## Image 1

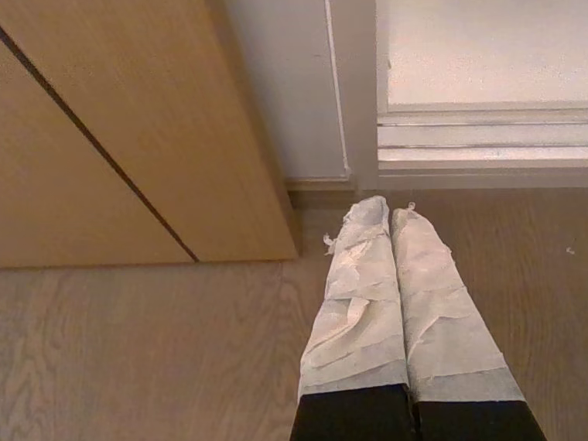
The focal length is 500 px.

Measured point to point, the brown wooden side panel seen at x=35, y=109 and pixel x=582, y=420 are 0.723 metres apart.
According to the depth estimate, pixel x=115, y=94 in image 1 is 0.458 metres from the camera.
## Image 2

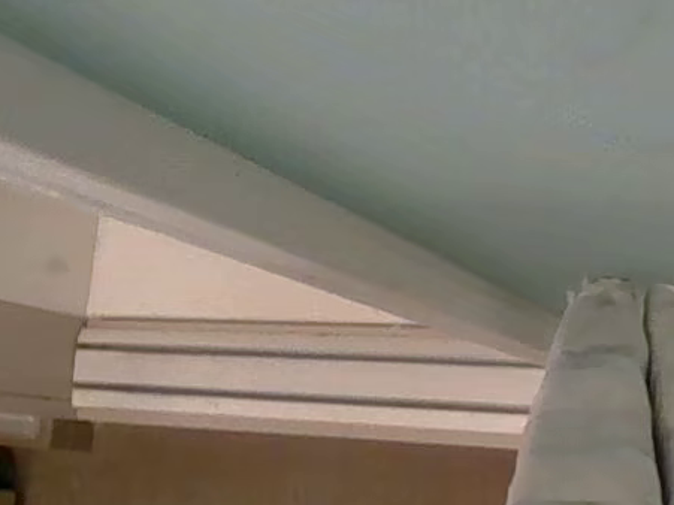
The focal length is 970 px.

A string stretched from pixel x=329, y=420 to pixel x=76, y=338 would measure 0.304 metres.
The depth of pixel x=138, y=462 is 1.098 metres.
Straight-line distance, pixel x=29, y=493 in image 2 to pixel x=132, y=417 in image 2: 0.219 metres.
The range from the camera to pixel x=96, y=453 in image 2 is 1.129 metres.
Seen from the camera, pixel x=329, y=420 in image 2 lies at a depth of 0.912 metres.
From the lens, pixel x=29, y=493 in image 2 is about 1.168 metres away.
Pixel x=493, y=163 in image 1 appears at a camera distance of 0.752 metres.
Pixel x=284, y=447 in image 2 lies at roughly 1.009 metres from the camera.
